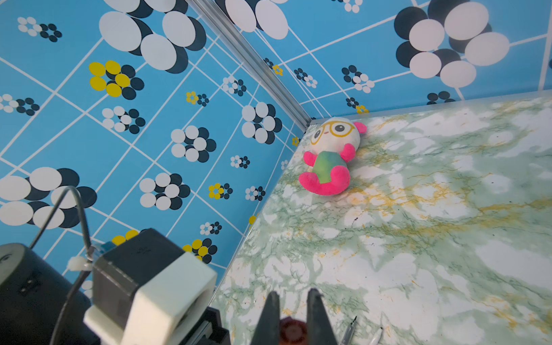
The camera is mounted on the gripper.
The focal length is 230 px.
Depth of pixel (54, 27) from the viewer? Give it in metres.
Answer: 0.477 metres
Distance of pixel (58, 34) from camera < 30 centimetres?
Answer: no
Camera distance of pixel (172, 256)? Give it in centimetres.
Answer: 11.5 centimetres
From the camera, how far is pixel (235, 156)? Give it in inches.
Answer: 28.1 inches
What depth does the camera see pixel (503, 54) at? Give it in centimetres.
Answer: 33.3 centimetres
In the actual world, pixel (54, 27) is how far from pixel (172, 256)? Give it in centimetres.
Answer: 61.3 centimetres
